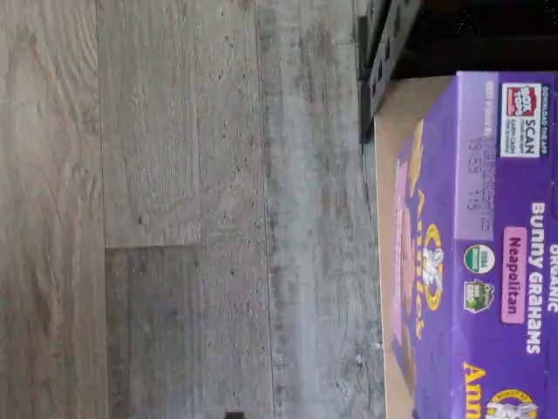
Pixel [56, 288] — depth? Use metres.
0.468 m
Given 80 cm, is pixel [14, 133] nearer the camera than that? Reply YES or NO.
YES
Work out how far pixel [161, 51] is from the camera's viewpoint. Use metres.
0.474 m
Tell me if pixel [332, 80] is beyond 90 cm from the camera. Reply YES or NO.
NO
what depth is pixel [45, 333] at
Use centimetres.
46.7 cm
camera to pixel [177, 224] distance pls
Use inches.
18.3 in
